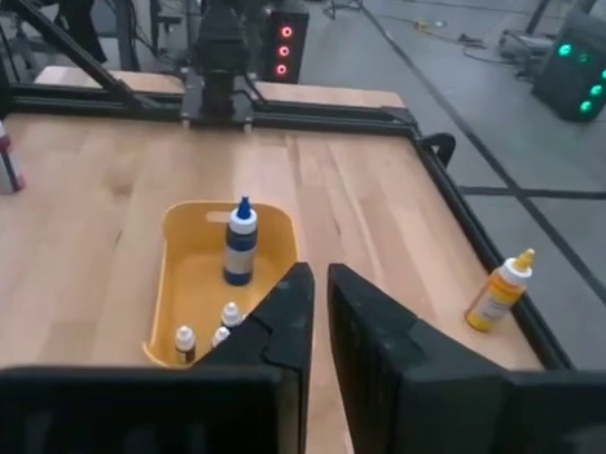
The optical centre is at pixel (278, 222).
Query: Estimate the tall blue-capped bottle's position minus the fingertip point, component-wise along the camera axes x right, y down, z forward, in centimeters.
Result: (-4.5, -1.1, 32.6)
